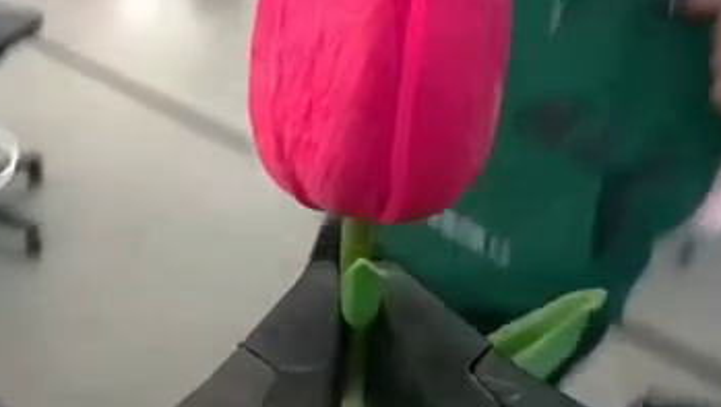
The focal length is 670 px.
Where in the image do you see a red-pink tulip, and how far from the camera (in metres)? 379,25, 0.08m
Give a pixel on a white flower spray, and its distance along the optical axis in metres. This photo doesn't show any white flower spray.
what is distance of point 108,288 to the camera That's 1.95m.
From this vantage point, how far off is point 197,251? 2.19m.
